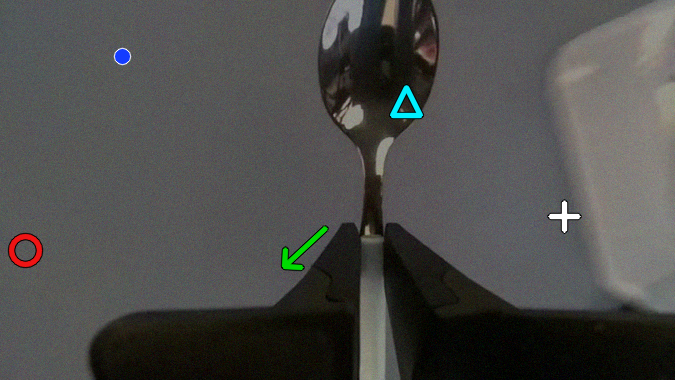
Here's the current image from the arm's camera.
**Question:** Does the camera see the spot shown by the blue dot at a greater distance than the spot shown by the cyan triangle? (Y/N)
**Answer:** Y

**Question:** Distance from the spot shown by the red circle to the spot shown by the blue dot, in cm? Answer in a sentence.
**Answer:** I'd say 10.5 cm.

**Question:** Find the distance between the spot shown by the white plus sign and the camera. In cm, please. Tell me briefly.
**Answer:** 22.5 cm.

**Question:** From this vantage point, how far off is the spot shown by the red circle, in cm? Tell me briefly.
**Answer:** 16.5 cm from the camera.

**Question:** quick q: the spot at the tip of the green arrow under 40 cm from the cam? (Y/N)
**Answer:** Y

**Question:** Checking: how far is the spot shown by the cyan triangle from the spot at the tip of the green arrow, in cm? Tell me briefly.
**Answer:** Roughly 12.7 cm.

